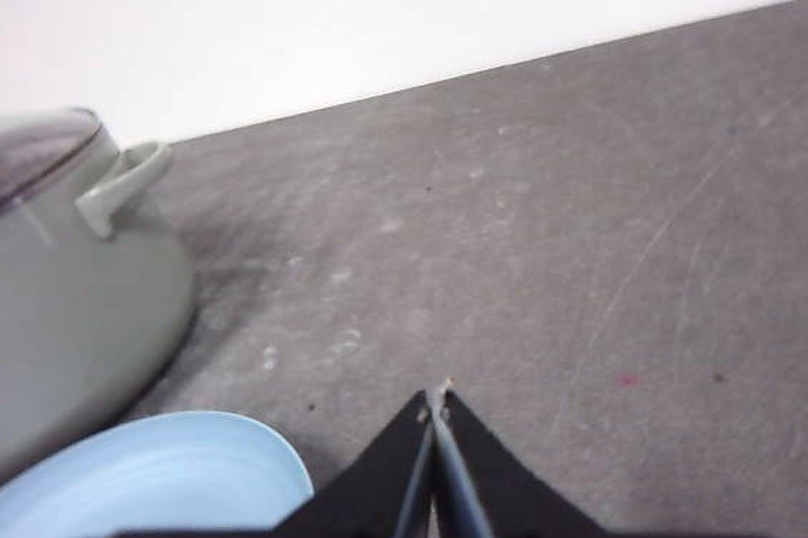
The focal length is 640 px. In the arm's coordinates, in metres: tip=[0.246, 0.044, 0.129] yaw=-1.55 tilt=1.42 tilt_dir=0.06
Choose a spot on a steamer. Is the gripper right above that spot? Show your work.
Steamer: at (53, 301)
Spot straight below the gripper: below the picture
Offset right in the picture ≈ -0.199 m
Offset up in the picture ≈ 0.166 m
Picture right, in the arm's axes = (cos(yaw), sin(yaw)) = (cos(-1.55), sin(-1.55)) = (0.021, -1.000)
Picture up, in the arm's axes = (-sin(yaw), cos(yaw)) = (1.000, 0.021)
Move = offset right × picture right + offset up × picture up = -0.199 × (0.021, -1.000) + 0.166 × (1.000, 0.021) = (0.162, 0.202) m
Target = tip + move = (0.246, 0.044) + (0.162, 0.202) = (0.408, 0.246) m
Length of the move = √(0.162² + 0.202²) = 0.259 m
Lined up (within 0.02 m)? 0.259 ≥ 0.02, so no
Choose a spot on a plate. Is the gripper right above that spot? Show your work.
Plate: at (126, 490)
Spot straight below the gripper: below the picture
Offset right in the picture ≈ -0.183 m
Offset up in the picture ≈ 0.117 m
Picture right, in the arm's axes = (cos(yaw), sin(yaw)) = (cos(-1.55), sin(-1.55)) = (0.021, -1.000)
Picture up, in the arm's axes = (-sin(yaw), cos(yaw)) = (1.000, 0.021)
Move = offset right × picture right + offset up × picture up = -0.183 × (0.021, -1.000) + 0.117 × (1.000, 0.021) = (0.113, 0.185) m
Target = tip + move = (0.246, 0.044) + (0.113, 0.185) = (0.359, 0.229) m
Length of the move = √(0.113² + 0.185²) = 0.217 m
Lined up (within 0.02 m)? 0.217 ≥ 0.02, so no
